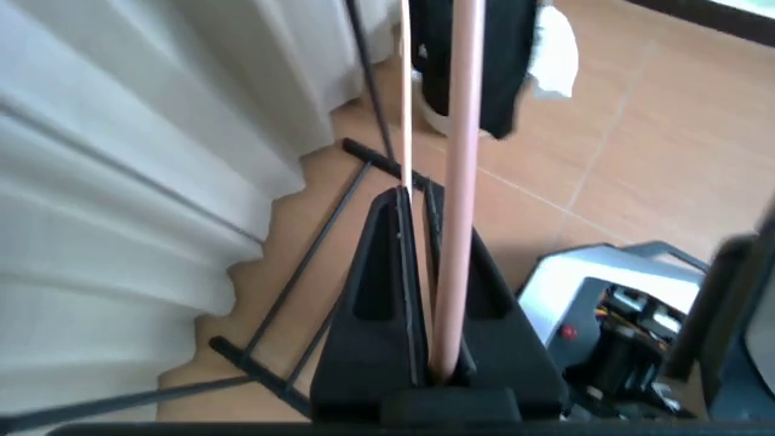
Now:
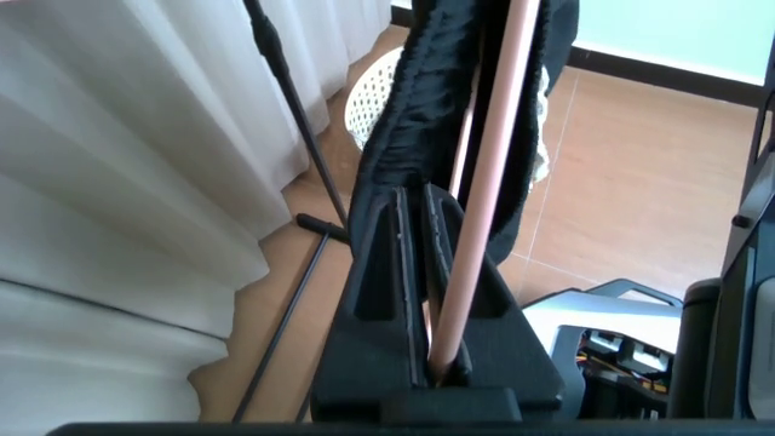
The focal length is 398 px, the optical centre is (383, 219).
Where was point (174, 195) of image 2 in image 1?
[232, 100]
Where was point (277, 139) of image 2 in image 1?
[334, 61]
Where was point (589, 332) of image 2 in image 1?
[614, 288]
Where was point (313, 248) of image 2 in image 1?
[354, 173]
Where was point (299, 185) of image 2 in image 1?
[349, 111]
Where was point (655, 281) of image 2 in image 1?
[696, 248]
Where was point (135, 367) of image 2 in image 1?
[186, 255]
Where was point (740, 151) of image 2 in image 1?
out of view
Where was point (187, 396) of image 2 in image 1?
[225, 286]
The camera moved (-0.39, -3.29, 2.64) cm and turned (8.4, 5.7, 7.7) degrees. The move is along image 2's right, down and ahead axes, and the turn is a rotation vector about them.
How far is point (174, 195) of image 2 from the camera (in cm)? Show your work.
Match in image 1: (232, 100)
Lens distortion: small
Corrected for the turn = (232, 100) rotated by (-8.4, -5.7, -7.7) degrees = (179, 181)
Parallax in y = 181 - 195 = -14 px
Pixels from centre = 181 - 219 = -38 px
Depth = (focal length * move down - pixels from centre * move ahead) / parallax = (398 * (-3.29) - (-38) * 2.64) / (-14) = (-1309.42 - (-100.32)) / (-14) = -1209.1 / (-14) = 86.4 cm
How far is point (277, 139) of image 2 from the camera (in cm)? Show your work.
Match in image 1: (334, 61)
Lens distortion: small
Corrected for the turn = (334, 61) rotated by (-8.4, -5.7, -7.7) degrees = (280, 133)
Parallax in y = 133 - 139 = -6 px, too small to triangulate
Estimated depth: about 118.8 cm
